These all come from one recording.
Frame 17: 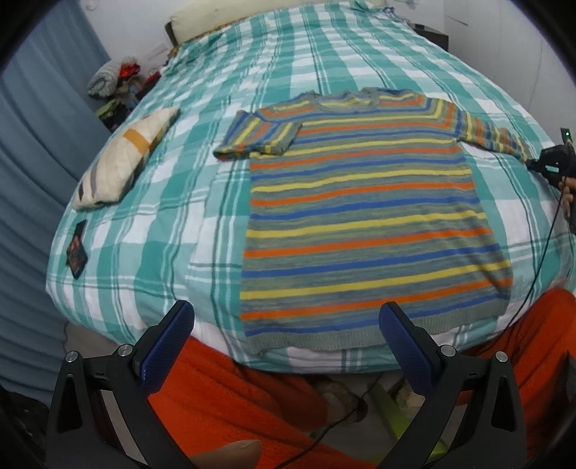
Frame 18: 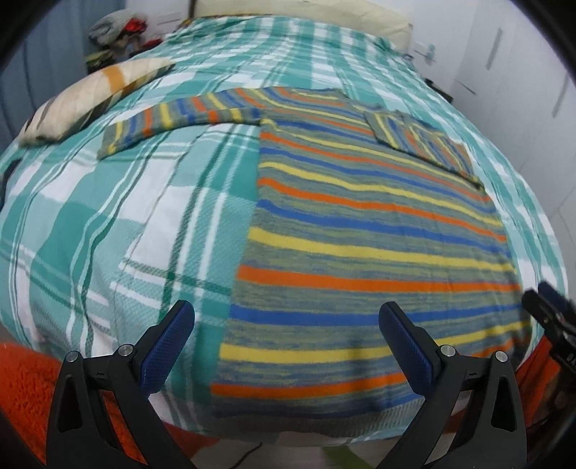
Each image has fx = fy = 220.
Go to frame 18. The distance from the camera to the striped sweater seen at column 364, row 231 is 18 centimetres.
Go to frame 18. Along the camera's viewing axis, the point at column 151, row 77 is 37 centimetres out.
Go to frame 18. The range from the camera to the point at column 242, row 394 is 12 centimetres.
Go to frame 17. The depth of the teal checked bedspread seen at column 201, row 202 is 36 centimetres.
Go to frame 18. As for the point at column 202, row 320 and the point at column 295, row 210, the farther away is the point at column 295, row 210.
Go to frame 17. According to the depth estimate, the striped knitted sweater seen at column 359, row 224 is 28 centimetres from the camera.
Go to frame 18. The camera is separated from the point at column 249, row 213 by 17 centimetres.
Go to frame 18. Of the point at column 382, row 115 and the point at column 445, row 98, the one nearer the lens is the point at column 382, row 115.
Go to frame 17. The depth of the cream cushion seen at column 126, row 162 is 47 centimetres.
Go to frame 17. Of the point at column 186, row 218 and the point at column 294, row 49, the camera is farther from the point at column 294, row 49.
